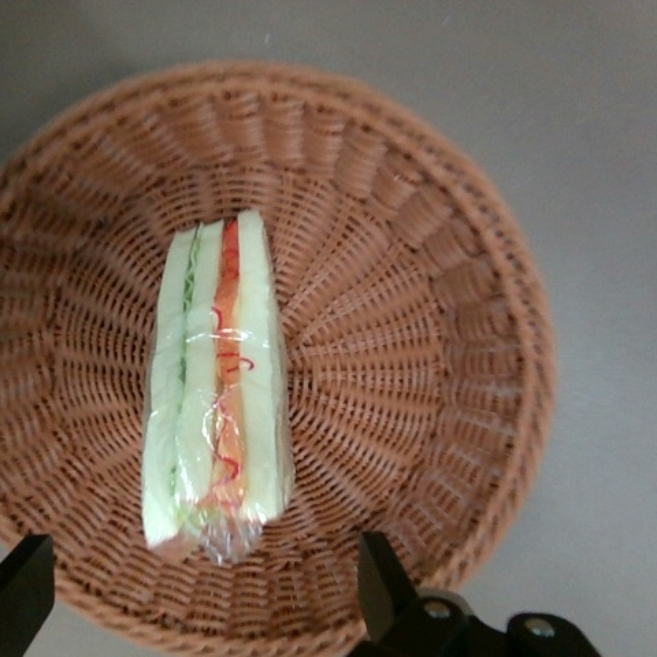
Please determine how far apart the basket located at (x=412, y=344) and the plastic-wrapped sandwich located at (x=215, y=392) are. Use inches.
4.6 inches
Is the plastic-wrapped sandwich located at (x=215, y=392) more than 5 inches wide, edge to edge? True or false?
False
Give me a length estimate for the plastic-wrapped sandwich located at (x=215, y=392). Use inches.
6.3 inches
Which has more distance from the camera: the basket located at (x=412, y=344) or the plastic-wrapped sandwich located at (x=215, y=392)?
The basket
